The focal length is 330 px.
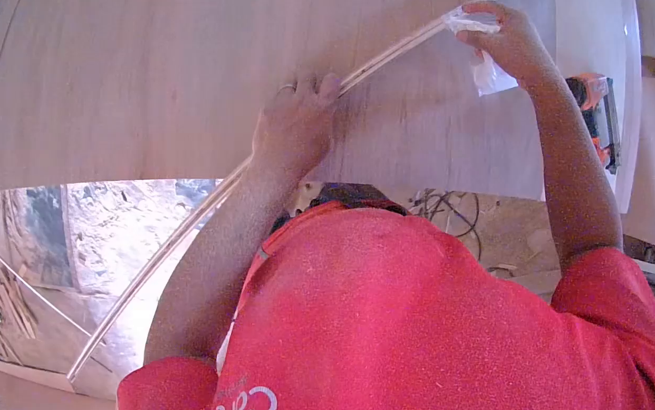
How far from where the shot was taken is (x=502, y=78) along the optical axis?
0.36 metres

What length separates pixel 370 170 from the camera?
46.2cm

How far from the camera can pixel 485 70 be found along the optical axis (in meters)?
0.37

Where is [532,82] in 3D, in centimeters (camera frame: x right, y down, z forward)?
(23.4, -15.5, 31.0)

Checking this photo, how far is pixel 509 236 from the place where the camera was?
1653mm

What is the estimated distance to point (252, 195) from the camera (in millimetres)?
336

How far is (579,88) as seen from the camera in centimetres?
41.6

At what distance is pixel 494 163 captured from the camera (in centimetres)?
48.6

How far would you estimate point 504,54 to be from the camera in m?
0.33

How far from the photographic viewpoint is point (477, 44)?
35.7cm
